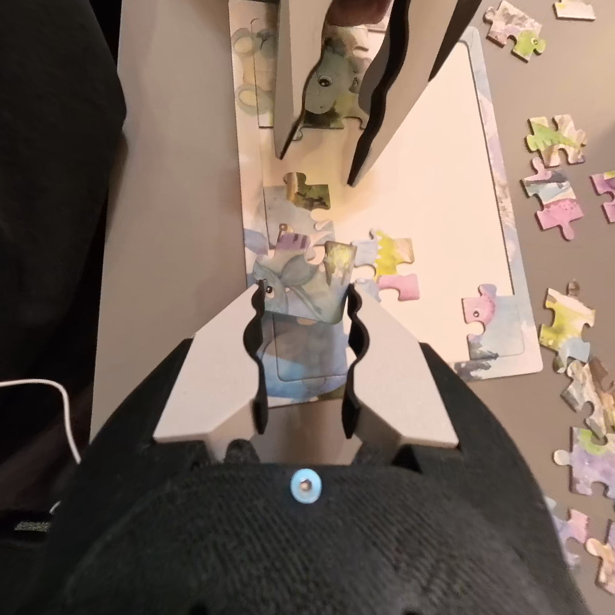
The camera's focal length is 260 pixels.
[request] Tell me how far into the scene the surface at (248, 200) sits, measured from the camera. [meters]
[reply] 0.180 m
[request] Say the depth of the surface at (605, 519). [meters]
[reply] 0.189 m
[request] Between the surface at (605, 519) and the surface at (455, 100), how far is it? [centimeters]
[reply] 34.4 cm
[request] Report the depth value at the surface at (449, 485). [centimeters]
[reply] 5.3 cm
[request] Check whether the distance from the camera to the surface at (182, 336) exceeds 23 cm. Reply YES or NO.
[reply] NO
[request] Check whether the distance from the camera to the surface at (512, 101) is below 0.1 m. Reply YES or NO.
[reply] NO
